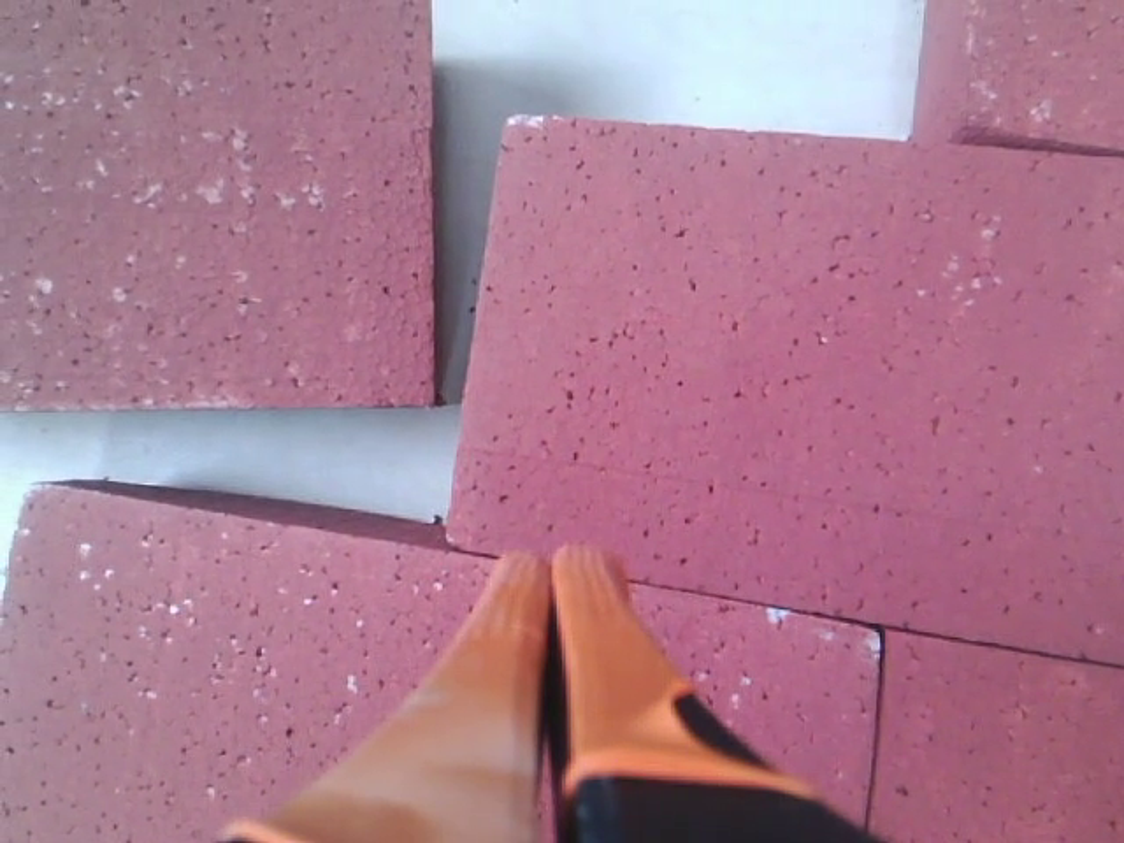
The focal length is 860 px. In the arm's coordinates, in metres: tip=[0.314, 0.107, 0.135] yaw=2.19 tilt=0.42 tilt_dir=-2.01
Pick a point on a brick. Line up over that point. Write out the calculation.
Brick: at (801, 373)
Going straight down, the gripper lands at: (635, 515)
Offset right in the image ≈ 0.041 m
Offset up in the image ≈ 0.036 m
Image right, in the arm's axes = (cos(yaw), sin(yaw)) = (cos(2.19), sin(2.19)) = (-0.580, 0.814)
Image up, in the arm's axes = (-sin(yaw), cos(yaw)) = (-0.814, -0.580)
Move = offset right × image right + offset up × image up = 0.041 × (-0.580, 0.814) + 0.036 × (-0.814, -0.580) = (-0.053, 0.012) m
Goal = tip + move = (0.314, 0.107) + (-0.053, 0.012) = (0.261, 0.119) m
Length of the move = √((-0.053)² + 0.012²) = 0.054 m
Lined up before moving (within 0.02 m)? 0.054 ≥ 0.02, so no
